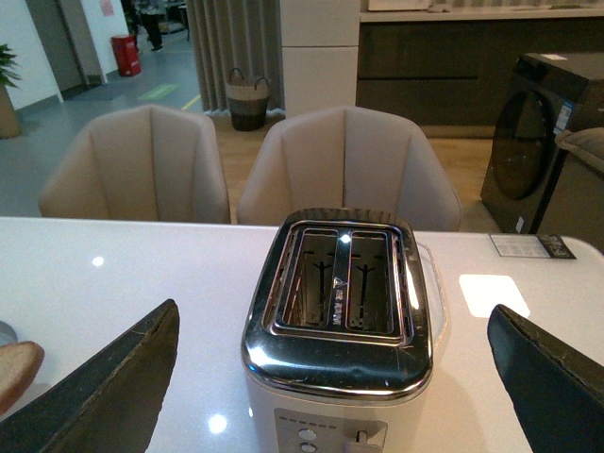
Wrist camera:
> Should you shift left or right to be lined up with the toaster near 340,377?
Going by the photo, right.
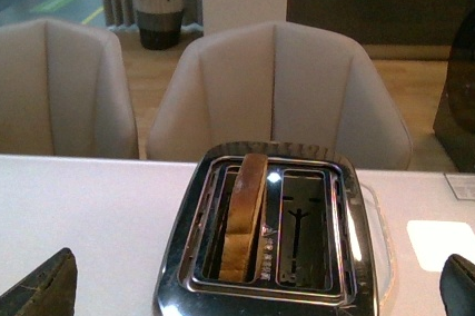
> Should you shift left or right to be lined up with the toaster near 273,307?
Going by the photo, right.
